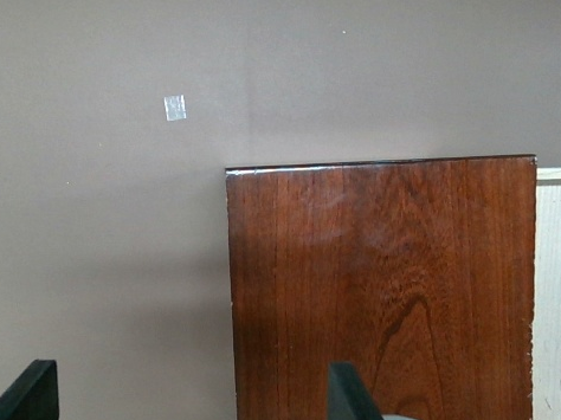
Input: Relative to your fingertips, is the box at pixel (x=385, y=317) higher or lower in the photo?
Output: higher
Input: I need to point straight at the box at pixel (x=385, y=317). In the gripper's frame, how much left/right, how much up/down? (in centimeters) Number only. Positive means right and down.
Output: 14.7, 5.3
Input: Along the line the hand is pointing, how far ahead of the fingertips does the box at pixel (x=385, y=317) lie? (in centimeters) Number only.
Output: 21.8
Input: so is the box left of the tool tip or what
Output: nope
